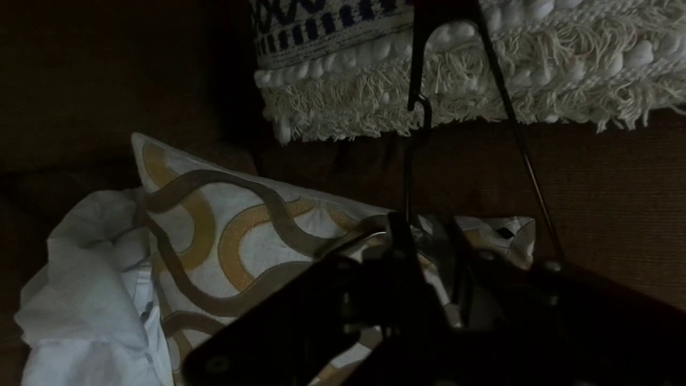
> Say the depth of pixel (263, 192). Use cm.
40.3 centimeters.
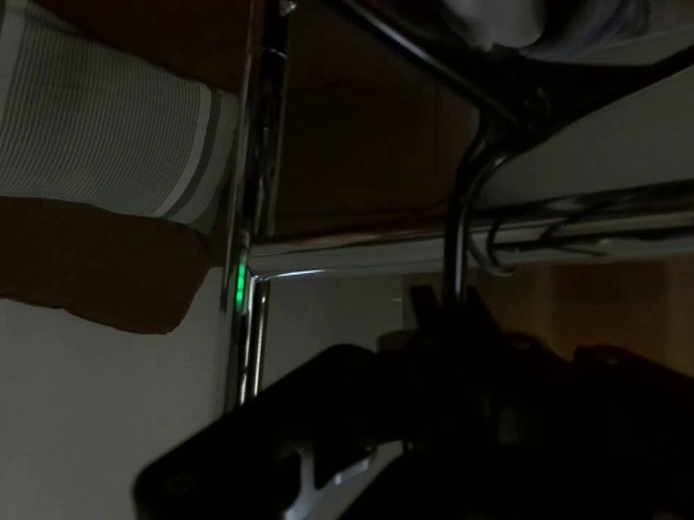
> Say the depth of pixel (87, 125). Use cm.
83.7 centimeters.
